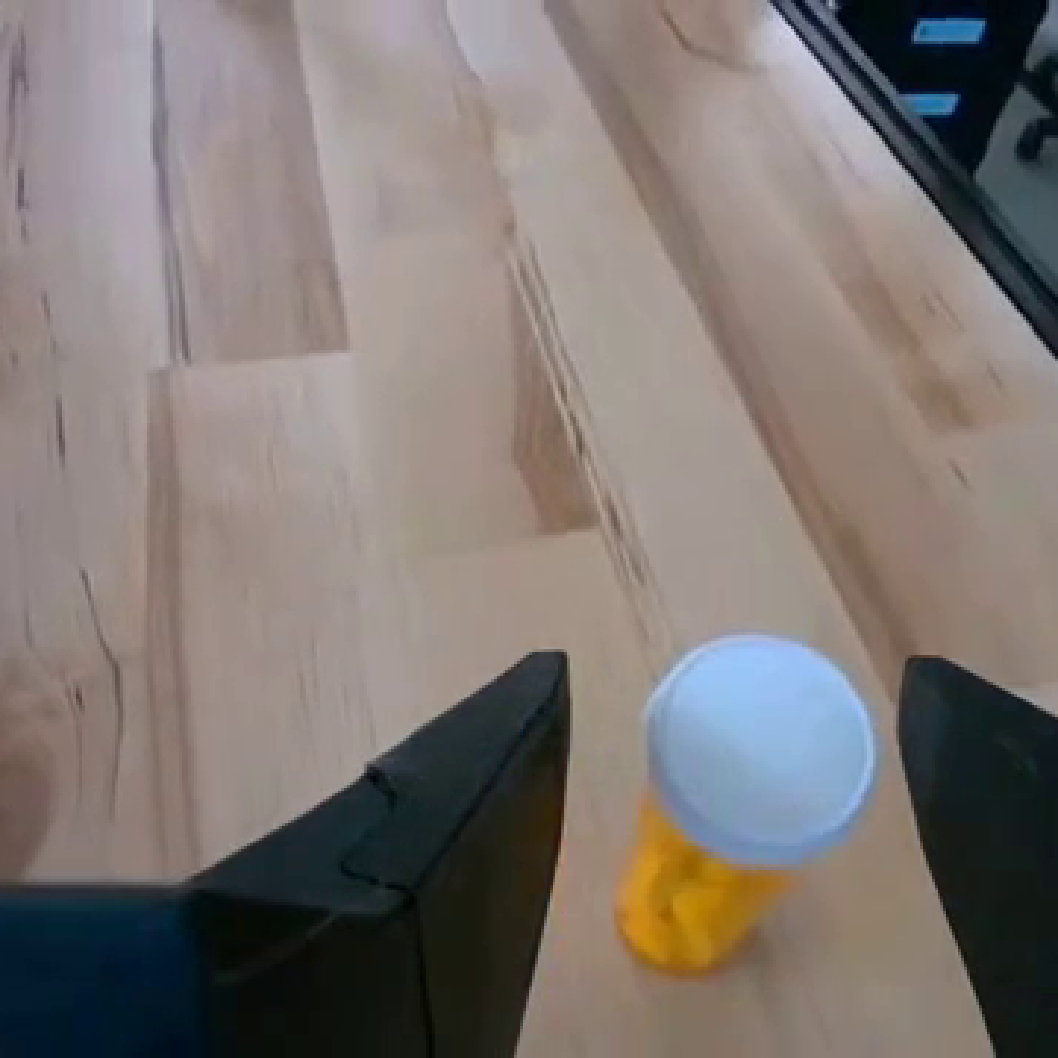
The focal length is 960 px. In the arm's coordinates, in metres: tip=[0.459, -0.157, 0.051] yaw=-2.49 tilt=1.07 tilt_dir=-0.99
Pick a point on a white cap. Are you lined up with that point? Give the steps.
White cap: pixel (762, 736)
Spot straight below the gripper: (755, 702)
Error right in the image ≈ 0.001 m
Error up in the image ≈ -0.005 m
Image right, in the arm's axes = (cos(yaw), sin(yaw)) = (cos(-2.49), sin(-2.49)) = (-0.795, -0.606)
Image up, in the arm's axes = (-sin(yaw), cos(yaw)) = (0.606, -0.795)
Move = error right × image right + error up × image up = 0.001 × (-0.795, -0.606) + (-0.005) × (0.606, -0.795) = (-0.004, 0.003) m
Target = tip + move = (0.459, -0.157) + (-0.004, 0.003) = (0.455, -0.154) m
Distance to move = √((-0.004)² + 0.003²) = 0.005 m
Lined up (within 0.02 m)? 0.005 < 0.02, so yes
